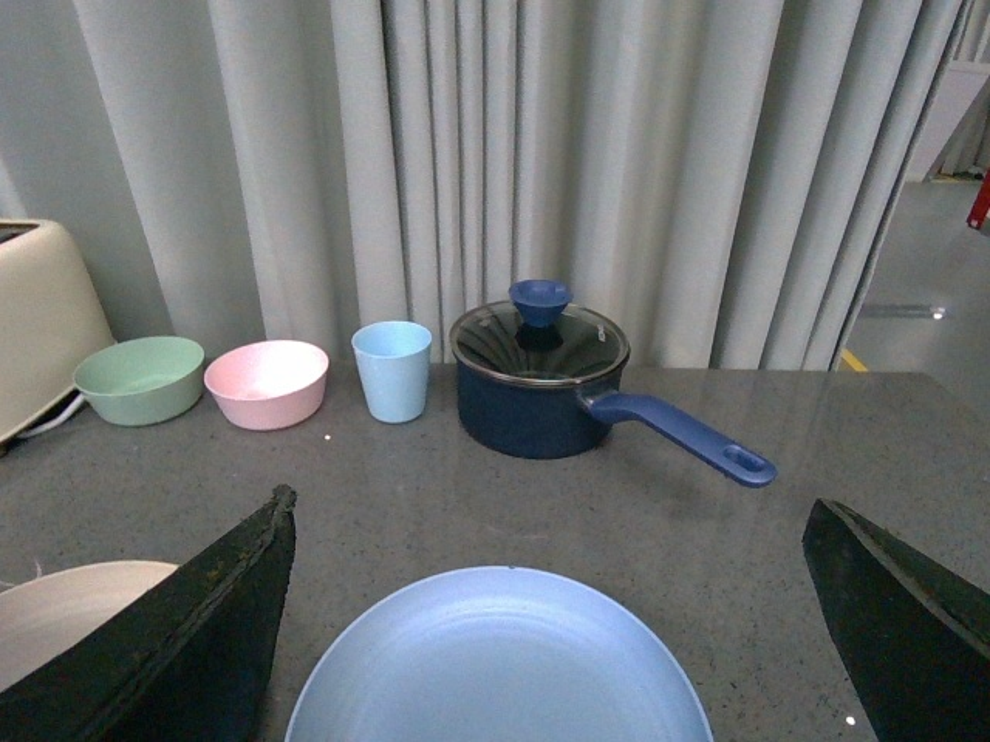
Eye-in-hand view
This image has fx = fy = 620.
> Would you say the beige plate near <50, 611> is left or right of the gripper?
left
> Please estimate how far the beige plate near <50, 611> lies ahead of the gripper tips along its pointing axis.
18.4 centimeters
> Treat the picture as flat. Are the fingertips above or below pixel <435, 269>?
below
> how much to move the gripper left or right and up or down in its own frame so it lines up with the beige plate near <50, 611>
left: 29.1 centimeters, down: 25.3 centimeters
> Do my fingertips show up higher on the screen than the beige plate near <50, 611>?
yes
